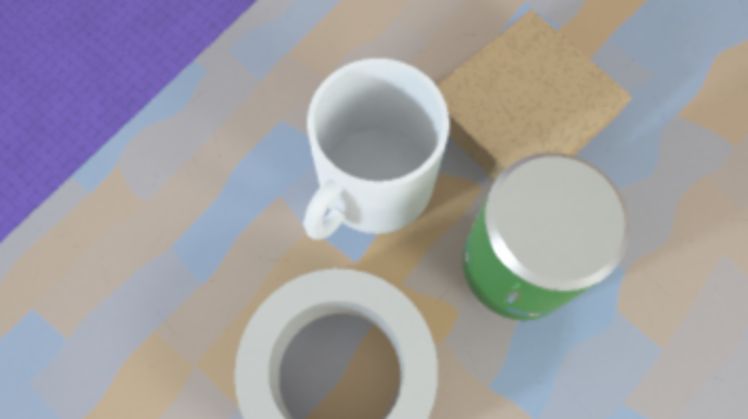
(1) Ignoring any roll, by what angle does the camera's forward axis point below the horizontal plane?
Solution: 73°
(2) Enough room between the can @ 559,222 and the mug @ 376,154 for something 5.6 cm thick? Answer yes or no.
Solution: No
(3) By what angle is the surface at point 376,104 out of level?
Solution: 90°
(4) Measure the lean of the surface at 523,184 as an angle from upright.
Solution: 90°
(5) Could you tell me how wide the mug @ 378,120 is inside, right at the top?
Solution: 7.3 cm
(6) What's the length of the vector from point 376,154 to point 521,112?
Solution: 10.2 cm
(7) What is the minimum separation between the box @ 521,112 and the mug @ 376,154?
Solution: 1.9 cm
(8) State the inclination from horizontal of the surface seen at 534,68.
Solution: 0°
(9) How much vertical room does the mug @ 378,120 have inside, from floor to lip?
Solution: 9.4 cm
